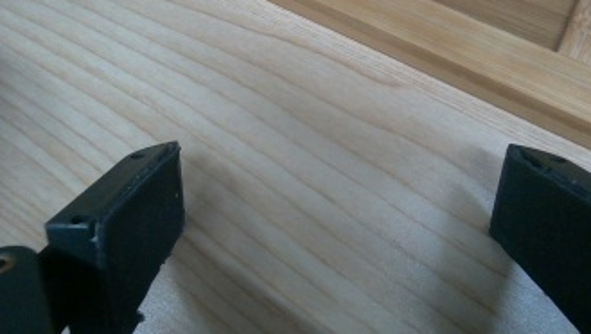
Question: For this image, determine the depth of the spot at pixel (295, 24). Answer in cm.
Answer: 13.2 centimetres.

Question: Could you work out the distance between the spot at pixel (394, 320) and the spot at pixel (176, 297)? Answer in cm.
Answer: 5.2 centimetres.

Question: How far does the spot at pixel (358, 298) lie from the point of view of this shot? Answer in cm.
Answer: 9.5 centimetres.

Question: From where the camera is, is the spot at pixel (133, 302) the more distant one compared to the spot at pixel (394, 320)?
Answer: No.

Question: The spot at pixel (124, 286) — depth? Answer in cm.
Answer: 6.7 centimetres.

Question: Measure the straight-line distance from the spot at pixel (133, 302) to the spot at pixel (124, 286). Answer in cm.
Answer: 0.5 centimetres.

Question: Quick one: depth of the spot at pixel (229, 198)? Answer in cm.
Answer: 10.6 centimetres.

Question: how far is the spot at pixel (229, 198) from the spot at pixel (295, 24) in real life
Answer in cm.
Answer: 6.5 centimetres.

